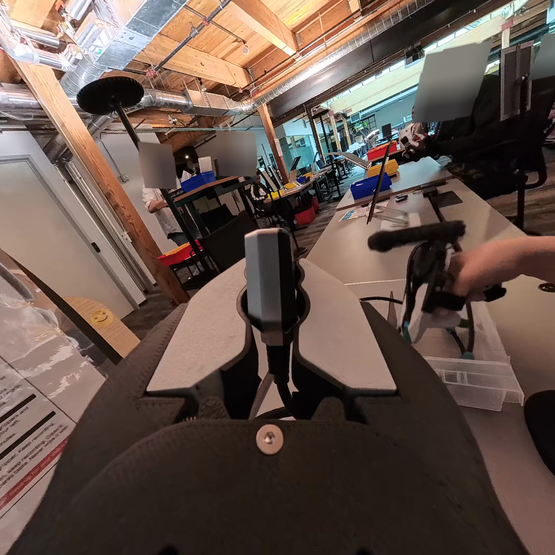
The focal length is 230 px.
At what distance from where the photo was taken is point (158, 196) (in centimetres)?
259.0

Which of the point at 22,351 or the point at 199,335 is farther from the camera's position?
the point at 22,351

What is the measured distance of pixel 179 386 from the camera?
64mm

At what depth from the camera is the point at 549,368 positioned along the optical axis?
13.14 inches

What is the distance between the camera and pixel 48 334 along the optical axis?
26.5 cm

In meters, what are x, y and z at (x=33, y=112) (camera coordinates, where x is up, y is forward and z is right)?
(1.597, 2.259, -2.371)

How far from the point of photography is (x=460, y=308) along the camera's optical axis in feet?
1.052

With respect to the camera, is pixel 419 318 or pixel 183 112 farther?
pixel 183 112

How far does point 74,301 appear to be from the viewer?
299mm

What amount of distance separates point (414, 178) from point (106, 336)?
2.098 meters

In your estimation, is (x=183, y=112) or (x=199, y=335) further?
(x=183, y=112)

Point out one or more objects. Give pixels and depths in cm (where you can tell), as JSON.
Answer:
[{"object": "grey switch", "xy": [266, 279], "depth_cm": 8.4}, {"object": "clear plastic tray", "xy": [474, 381]}]

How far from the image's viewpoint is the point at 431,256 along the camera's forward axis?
1.087 ft

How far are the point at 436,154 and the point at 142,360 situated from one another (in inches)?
88.48

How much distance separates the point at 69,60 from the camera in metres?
2.043

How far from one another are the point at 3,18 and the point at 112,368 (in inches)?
125.27

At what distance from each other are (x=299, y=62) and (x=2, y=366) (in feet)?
21.230

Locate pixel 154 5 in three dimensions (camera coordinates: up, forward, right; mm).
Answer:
(2190, 1875, -988)
